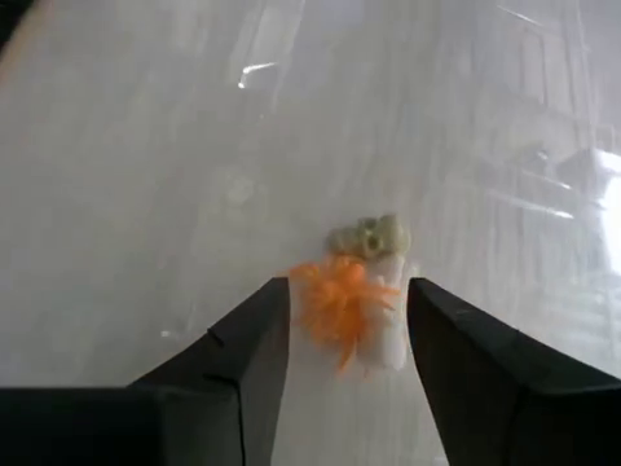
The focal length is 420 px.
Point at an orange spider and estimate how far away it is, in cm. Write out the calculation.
Location: (339, 290)
Opposite edges: (293, 269), (369, 330)
Size in the image = √((369 − 293)² + (330 − 269)²) = 97 px
True size ≈ 2.9 cm
Depth = focal length × true size / size in the image = 420 × 2.9 / 97 = 12.6 cm
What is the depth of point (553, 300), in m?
0.16
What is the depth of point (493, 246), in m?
0.16
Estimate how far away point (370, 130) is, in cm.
16.0
